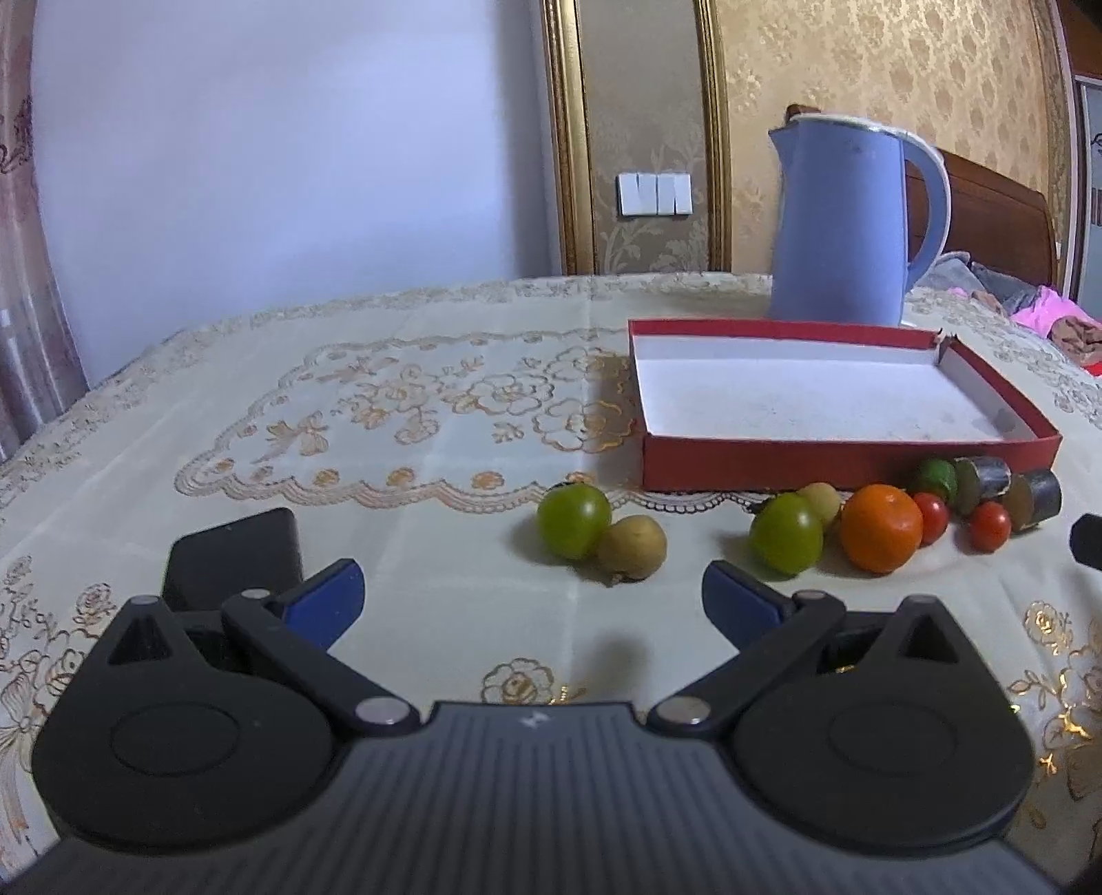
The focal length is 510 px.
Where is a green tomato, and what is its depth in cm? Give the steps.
Position in the image: (576, 514)
Edge pixels: (550, 550), (593, 486)
Span in the image = sqrt((593 - 550)^2 + (550 - 486)^2) = 77 px
Real span: about 3.4 cm
Depth = focal length * real span / span in the image = 510 * 3.4 / 77 = 22.5 cm
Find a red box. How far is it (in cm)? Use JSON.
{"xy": [744, 405], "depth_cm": 33.7}
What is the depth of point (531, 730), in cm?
5.7
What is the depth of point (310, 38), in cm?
75.8
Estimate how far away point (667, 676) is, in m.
0.168
